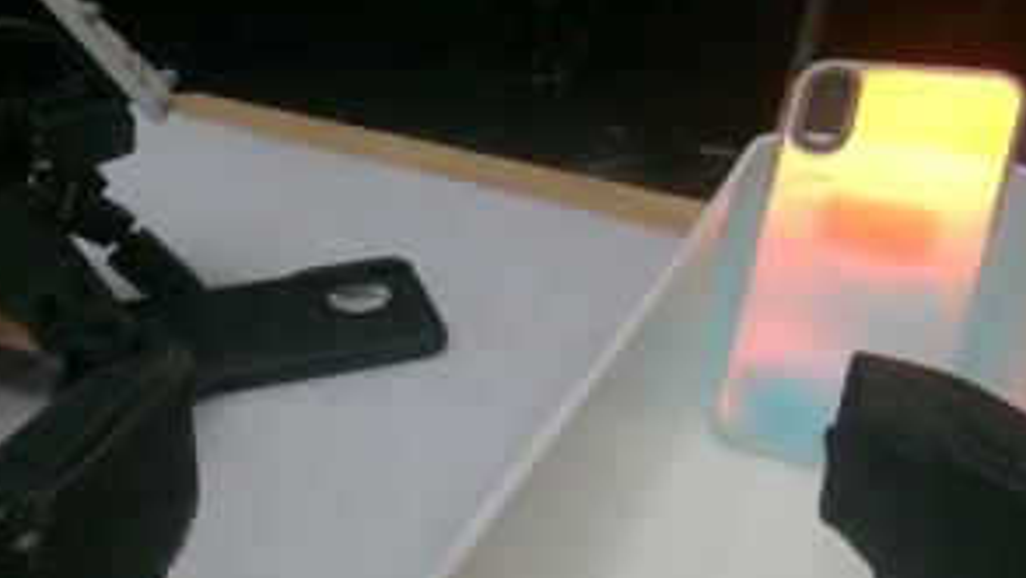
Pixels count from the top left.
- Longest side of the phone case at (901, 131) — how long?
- Best guess, 14.4 cm.
